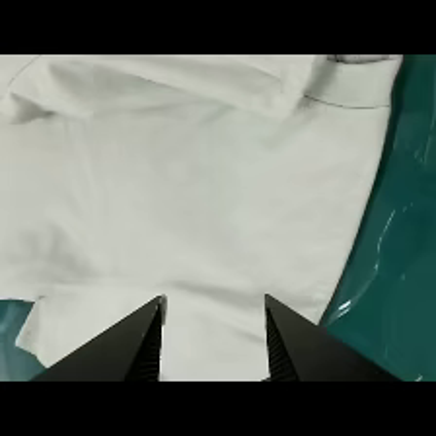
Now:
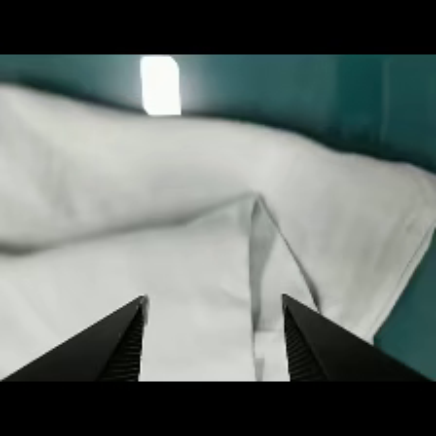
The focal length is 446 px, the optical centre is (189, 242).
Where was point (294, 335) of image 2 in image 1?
on the gripper
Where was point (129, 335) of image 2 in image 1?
on the gripper
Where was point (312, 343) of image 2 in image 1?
on the gripper
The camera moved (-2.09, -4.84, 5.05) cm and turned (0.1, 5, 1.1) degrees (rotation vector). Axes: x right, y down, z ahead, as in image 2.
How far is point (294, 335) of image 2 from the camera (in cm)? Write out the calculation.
In image 1: it moves with the camera, so can't triangulate
Depth ≈ 15.1 cm
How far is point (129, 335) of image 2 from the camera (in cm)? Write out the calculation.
In image 1: it moves with the camera, so can't triangulate
Depth ≈ 14.2 cm
